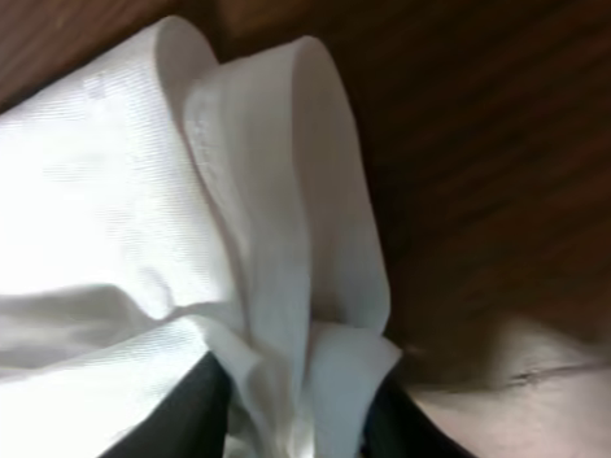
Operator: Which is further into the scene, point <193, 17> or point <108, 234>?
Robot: Point <108, 234>.
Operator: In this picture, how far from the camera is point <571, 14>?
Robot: 6.2 cm.
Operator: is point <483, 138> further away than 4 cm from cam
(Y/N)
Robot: Y.
